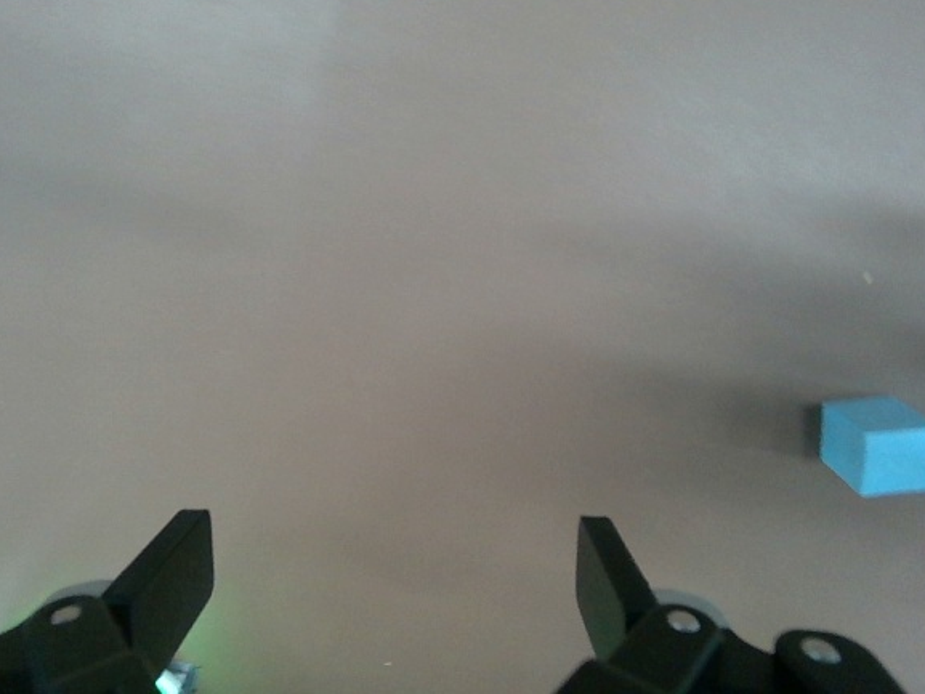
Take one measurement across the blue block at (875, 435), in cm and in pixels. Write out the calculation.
Real size: about 8.3 cm
Endpoints: (872, 398), (880, 496)
Apparent size = sqrt((880 - 872)^2 + (496 - 398)^2) = 98 px
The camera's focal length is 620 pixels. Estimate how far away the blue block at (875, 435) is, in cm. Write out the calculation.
Depth = focal length * real size / apparent size = 620 * 8.3 / 98 = 52.5 cm
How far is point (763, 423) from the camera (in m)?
0.56
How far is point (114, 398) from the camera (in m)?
0.58
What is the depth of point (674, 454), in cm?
57.3
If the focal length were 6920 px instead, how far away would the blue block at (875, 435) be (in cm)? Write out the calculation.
Depth = focal length * real size / apparent size = 6920 * 8.3 / 98 = 586.1 cm
